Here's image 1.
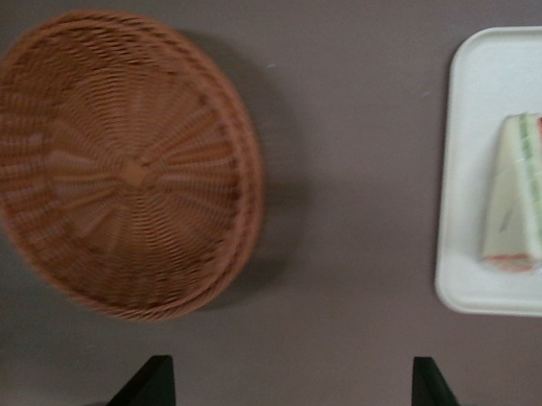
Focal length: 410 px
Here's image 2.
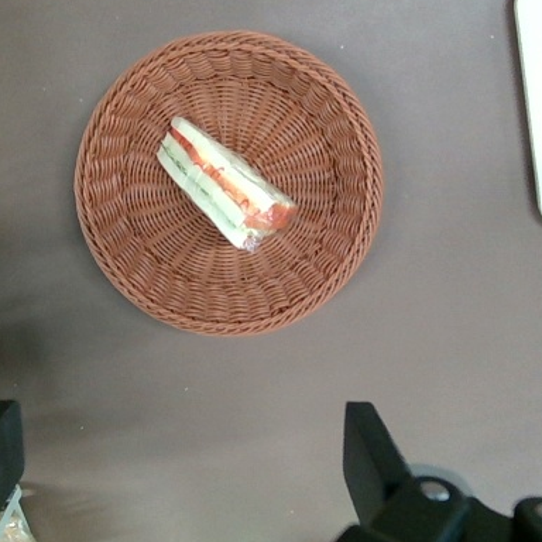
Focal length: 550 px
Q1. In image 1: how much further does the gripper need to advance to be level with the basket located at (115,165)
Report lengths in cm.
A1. 27.8 cm.

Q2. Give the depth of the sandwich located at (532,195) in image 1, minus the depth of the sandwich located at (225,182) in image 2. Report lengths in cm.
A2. -13.1 cm.

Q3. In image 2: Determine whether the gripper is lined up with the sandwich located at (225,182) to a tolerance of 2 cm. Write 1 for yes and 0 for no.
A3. 0

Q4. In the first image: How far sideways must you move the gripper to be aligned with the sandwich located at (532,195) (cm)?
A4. Right 18.7 cm.

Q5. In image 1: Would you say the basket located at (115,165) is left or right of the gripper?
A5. Left.

